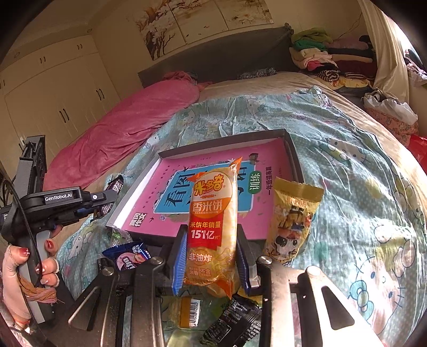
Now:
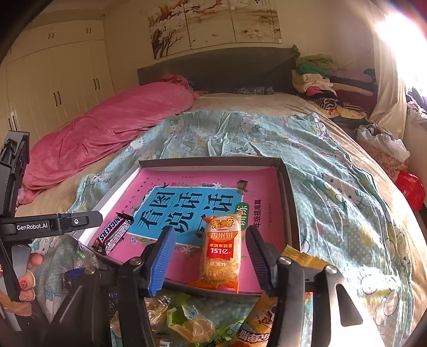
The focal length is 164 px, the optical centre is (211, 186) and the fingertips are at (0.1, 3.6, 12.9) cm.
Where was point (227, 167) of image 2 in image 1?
[239, 144]
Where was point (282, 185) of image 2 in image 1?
[289, 151]
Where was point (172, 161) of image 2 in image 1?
[188, 147]
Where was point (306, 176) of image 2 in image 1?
[311, 141]
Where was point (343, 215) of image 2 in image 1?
[349, 171]
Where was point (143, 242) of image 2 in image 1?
[171, 217]
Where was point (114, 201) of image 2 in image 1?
[140, 190]
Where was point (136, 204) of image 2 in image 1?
[161, 189]
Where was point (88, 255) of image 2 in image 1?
[123, 234]
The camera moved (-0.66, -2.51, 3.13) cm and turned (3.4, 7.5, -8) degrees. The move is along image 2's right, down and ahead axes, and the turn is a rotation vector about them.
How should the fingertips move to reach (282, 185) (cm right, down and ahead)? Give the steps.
Match in image 1: (289, 151)
Lens distortion: too large to triangulate
Estimated depth ≈ 23.5 cm
Right of the camera ≈ 10.8 cm
Down from the camera ≈ -0.2 cm
From the fingertips = (right, down, depth) − fingertips = (10.8, -0.2, 23.5) − (0.1, 3.6, 12.9) = (10.7, -3.8, 10.6) cm
Between the fingers? no
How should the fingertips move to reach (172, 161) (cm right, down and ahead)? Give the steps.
Match in image 1: (188, 147)
Lens distortion: small
Without the rotation = (188, 147) rotated by (-3.4, -7.5, 8) degrees = (171, 152)
Disparity in y = 152 − 161 = -9 px, too small to triangulate
Estimated depth ≈ 32.8 cm
Right of the camera ≈ -8.2 cm
Down from the camera ≈ -5.2 cm
From the fingertips = (right, down, depth) − fingertips = (-8.2, -5.2, 32.8) − (0.1, 3.6, 12.9) = (-8.3, -8.8, 19.9) cm
Between the fingers? no
